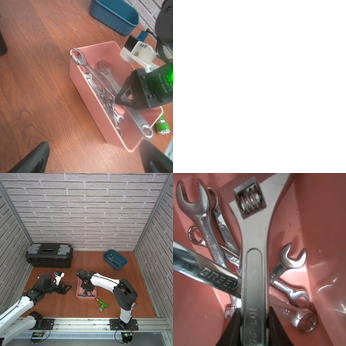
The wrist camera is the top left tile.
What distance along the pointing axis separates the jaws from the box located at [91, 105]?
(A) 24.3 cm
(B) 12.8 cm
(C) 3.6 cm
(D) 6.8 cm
B

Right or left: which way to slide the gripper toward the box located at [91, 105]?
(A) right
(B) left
B

